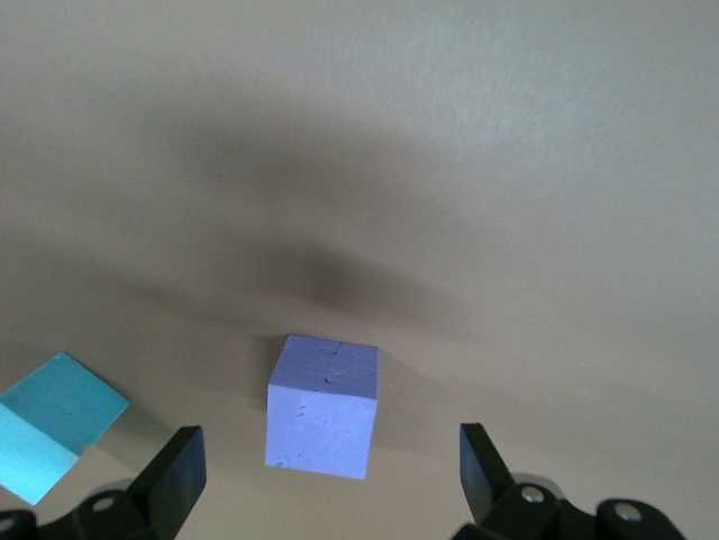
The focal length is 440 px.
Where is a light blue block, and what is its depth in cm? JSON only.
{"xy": [61, 407], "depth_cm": 28.7}
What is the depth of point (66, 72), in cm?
25.0
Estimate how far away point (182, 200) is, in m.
0.27
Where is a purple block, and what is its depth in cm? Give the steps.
Location: (322, 383)
Edges: (311, 470), (331, 341)
Size in pixels = √((331 - 311)² + (470 - 341)²) = 131 px
True size ≈ 8.0 cm
Depth = focal length × true size / size in pixels = 440 × 8.0 / 131 = 26.9 cm
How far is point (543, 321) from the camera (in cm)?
28.0
